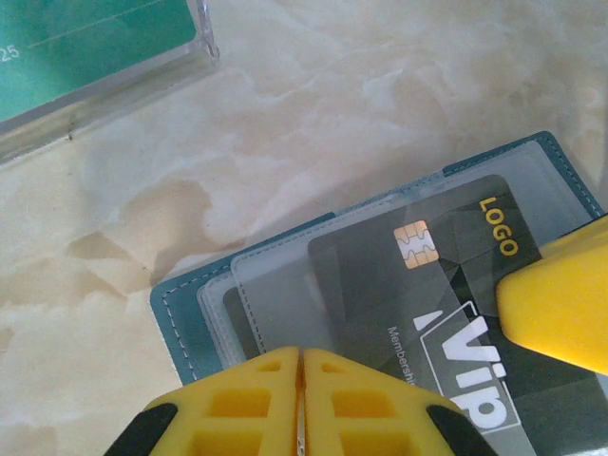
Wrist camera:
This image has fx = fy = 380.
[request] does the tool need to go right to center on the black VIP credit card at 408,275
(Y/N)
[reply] Y.
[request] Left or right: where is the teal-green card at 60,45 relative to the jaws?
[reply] Left.
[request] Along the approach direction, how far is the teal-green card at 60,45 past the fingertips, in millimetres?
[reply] ~38 millimetres.
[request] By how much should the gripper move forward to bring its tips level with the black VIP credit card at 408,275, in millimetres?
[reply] ~13 millimetres.
